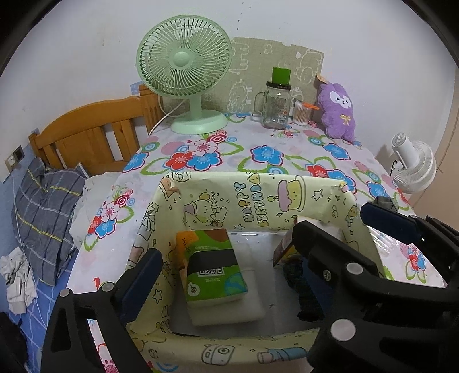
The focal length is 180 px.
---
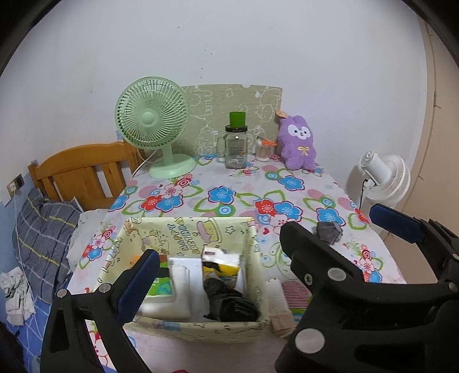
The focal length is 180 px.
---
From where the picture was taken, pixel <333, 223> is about 12.7 inches away.
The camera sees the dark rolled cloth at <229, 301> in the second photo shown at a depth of 6.1 inches.
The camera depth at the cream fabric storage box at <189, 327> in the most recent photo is 4.9 inches.
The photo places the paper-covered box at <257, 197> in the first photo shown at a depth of 7.2 inches.
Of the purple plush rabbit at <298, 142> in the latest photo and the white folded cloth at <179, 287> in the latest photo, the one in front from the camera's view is the white folded cloth.
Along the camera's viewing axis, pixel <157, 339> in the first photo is 3.2 inches out.
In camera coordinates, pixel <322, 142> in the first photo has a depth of 17.6 inches.
